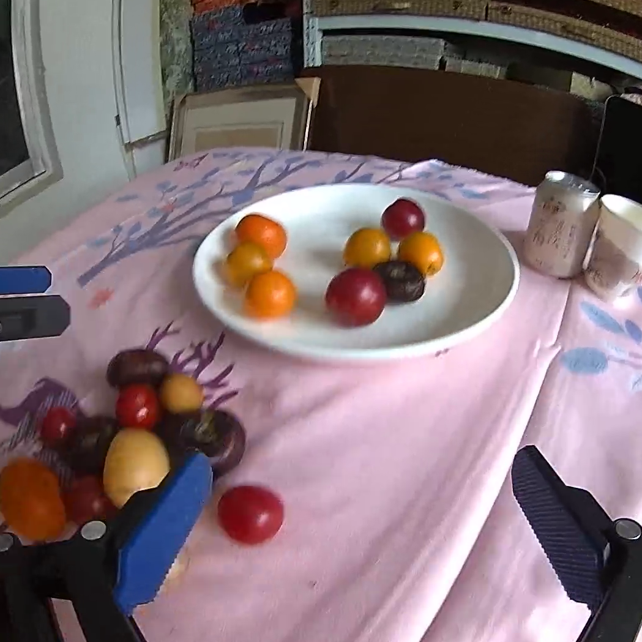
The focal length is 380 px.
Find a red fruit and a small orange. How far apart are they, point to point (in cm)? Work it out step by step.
Red fruit: at (355, 294), depth ≈ 23.9 cm
Small orange: at (260, 230), depth ≈ 28.7 cm
Offset in the image plane ≈ 9.8 cm
Depth offset = 28.7 − 23.9 = 4.8 cm
Total distance = √(offset in the image plane² + depth offset²) = √(9.8² + 4.8²) = 10.9 cm
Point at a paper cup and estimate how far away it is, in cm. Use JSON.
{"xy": [630, 238], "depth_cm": 24.3}
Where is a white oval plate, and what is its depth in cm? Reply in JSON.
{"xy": [474, 288], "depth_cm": 28.3}
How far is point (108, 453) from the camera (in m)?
0.151
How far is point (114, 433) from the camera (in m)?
0.177
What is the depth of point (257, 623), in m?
0.127
